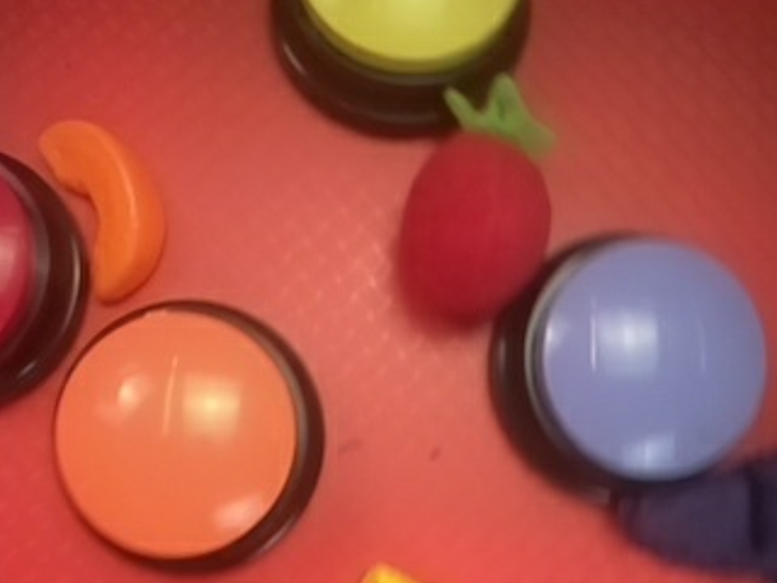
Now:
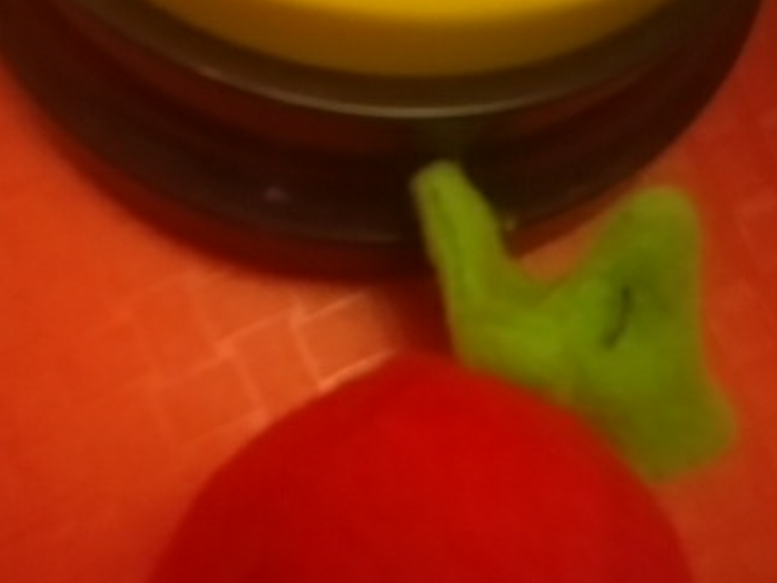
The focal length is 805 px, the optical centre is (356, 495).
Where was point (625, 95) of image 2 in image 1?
[496, 60]
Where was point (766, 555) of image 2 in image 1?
[582, 187]
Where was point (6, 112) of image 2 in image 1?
[311, 114]
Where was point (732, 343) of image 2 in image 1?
[553, 125]
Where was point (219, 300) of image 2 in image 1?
[393, 153]
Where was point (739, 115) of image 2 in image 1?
[536, 53]
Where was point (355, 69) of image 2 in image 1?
[427, 73]
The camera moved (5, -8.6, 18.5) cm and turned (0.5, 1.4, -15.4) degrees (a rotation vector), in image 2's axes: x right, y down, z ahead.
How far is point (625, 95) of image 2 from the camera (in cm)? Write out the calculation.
In image 1: (496, 60)
Lens distortion: too large to triangulate
Depth ≈ 7.1 cm
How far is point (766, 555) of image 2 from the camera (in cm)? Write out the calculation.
In image 1: (582, 187)
Lens distortion: small
Without the rotation = (582, 187) rotated by (-0.5, -1.4, 15.4) degrees = (632, 265)
Shift in y = 265 − 555 = -290 px
Pixels from centre = 265 − 495 = -230 px
Depth = (focal length × move down − pixels from centre × move ahead) / shift = (805 × (-8.6) − (-230) × 18.5) / (-290) = (-6923 − (-4255)) / (-290) = -2668 / (-290) = 9.2 cm
